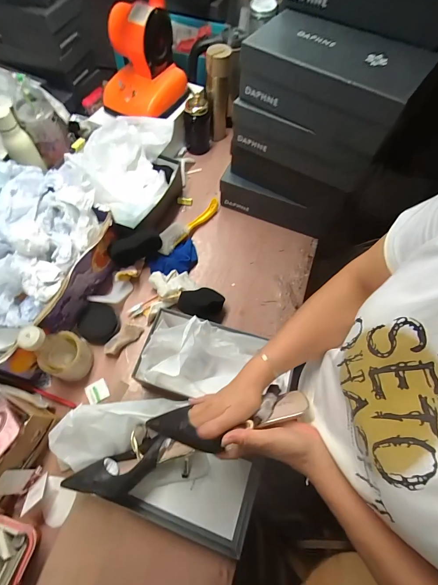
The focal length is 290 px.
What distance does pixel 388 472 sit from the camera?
237 millimetres

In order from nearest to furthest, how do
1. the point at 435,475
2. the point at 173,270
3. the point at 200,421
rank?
the point at 435,475
the point at 200,421
the point at 173,270

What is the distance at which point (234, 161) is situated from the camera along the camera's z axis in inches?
29.36

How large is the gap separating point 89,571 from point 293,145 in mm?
892

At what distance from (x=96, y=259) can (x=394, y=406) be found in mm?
626

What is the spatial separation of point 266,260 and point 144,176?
0.387m

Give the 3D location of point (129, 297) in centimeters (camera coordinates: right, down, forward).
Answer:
(-22.3, 1.3, 71.4)

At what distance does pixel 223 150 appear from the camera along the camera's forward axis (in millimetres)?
952

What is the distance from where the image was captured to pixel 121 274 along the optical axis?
2.250 ft

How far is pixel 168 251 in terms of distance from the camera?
0.754 m

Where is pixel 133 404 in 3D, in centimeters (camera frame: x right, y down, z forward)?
(-16.0, 20.8, 52.6)

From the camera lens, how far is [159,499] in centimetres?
52.8

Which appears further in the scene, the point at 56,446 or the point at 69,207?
the point at 69,207

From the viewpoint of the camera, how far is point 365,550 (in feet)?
0.961

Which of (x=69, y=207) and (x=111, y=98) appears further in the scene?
(x=111, y=98)

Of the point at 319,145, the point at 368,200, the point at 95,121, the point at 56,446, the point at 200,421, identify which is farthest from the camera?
the point at 368,200

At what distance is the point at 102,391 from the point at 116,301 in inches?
8.02

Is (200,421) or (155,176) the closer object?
(200,421)

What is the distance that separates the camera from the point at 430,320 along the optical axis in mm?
243

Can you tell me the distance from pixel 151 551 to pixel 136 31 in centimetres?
113.0

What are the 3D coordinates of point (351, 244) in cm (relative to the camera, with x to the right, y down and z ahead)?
(51.2, -18.5, 119.5)

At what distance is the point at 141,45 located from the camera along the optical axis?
76.2cm

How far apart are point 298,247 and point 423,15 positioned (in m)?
0.447
